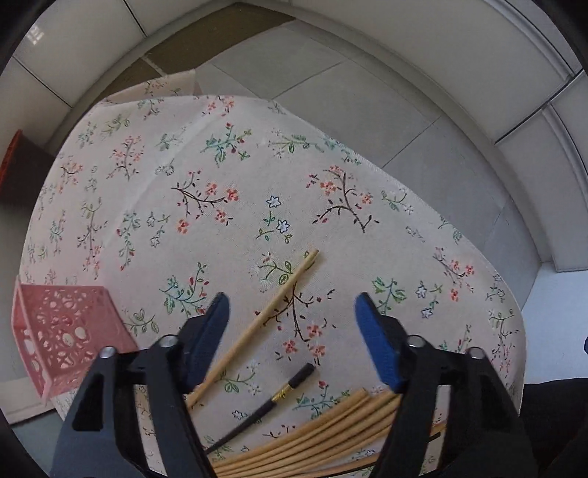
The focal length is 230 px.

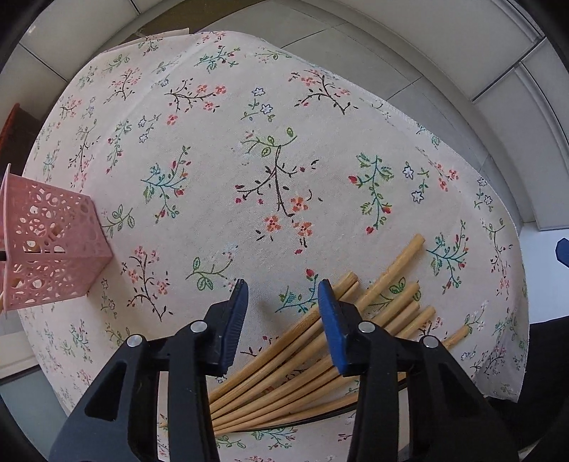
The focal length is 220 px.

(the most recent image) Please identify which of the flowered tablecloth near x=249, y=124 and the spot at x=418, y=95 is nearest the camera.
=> the flowered tablecloth near x=249, y=124
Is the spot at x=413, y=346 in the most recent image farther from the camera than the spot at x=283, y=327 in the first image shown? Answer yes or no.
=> no
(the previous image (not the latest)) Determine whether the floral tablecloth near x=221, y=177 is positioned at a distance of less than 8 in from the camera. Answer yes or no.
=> yes
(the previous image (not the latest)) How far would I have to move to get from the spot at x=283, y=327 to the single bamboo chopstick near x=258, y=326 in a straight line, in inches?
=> 0.7 in
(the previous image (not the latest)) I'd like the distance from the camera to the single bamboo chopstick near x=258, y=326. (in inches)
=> 5.4 in
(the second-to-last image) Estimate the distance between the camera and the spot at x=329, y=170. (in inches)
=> 6.0 in
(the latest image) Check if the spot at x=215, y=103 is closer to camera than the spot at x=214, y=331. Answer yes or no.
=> no
